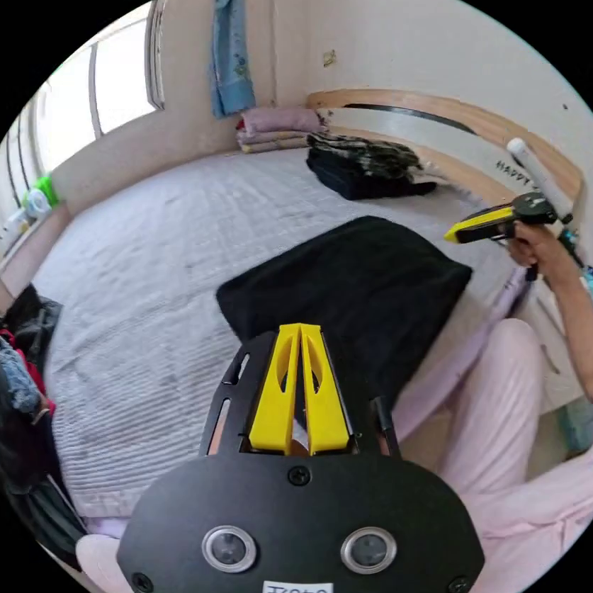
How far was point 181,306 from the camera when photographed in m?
0.400

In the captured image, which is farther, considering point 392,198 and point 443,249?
point 392,198

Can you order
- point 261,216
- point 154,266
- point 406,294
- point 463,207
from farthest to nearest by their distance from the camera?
1. point 463,207
2. point 261,216
3. point 154,266
4. point 406,294

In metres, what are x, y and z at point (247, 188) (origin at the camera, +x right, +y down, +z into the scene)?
(-0.239, -0.532, 0.900)

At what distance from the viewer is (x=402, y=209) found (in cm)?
73.2

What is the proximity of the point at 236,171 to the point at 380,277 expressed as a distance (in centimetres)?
129.1

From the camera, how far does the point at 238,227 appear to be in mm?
628

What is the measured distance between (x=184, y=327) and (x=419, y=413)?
1.527 ft

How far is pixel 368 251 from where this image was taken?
40.1 centimetres

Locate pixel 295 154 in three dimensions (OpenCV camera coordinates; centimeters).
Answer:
(-2.0, -122.2, 148.9)

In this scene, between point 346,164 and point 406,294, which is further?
point 346,164

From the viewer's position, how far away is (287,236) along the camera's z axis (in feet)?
1.877

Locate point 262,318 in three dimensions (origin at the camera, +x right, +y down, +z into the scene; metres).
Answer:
(-0.058, 0.037, 0.336)

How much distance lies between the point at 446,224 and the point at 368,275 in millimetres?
639

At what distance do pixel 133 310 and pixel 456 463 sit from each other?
0.837 m

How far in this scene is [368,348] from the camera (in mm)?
286

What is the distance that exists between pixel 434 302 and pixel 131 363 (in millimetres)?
606

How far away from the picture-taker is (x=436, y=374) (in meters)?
0.297

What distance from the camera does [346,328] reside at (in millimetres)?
311

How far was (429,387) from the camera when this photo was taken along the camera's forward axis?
11.17 inches

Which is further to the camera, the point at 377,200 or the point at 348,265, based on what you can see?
the point at 377,200

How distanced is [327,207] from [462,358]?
2.111ft

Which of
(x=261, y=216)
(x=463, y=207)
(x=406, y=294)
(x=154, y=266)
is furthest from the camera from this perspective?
(x=463, y=207)
